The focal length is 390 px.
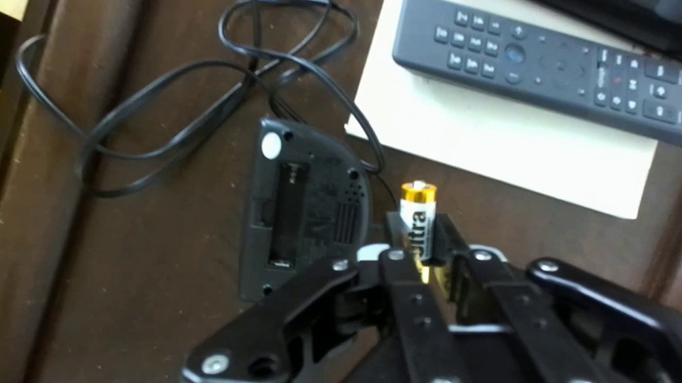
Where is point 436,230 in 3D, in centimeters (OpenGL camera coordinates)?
(3.8, -1.6, -16.3)

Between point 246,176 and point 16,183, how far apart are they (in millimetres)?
126

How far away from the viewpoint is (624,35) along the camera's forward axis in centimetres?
22.6

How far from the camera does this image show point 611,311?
4.01 inches

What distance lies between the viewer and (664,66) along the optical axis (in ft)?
0.721

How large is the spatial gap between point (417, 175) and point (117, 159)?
0.190 meters

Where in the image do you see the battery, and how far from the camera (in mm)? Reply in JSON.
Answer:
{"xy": [419, 213], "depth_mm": 165}

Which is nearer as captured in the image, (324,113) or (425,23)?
(425,23)

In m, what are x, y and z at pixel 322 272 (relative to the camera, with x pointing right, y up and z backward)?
(-0.006, -0.023, -0.116)

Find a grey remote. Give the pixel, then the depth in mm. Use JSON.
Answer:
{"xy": [533, 64], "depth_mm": 213}

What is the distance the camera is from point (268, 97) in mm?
246

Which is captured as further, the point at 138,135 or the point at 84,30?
the point at 138,135

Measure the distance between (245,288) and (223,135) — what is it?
0.098 metres

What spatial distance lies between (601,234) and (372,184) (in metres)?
0.151

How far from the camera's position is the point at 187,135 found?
0.792 feet

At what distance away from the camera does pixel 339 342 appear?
12.0 centimetres

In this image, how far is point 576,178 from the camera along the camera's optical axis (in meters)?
0.247

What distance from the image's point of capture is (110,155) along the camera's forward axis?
0.223 metres

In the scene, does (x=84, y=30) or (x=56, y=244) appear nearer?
(x=84, y=30)
